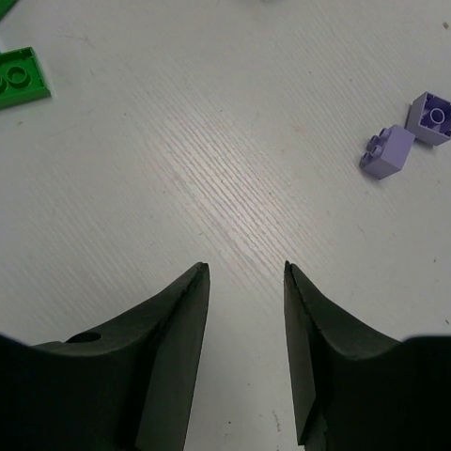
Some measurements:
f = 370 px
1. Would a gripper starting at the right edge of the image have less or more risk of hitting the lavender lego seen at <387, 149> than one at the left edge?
more
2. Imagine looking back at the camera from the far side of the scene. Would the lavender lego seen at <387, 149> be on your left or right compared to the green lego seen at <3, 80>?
left
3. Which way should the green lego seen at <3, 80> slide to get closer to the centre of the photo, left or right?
right
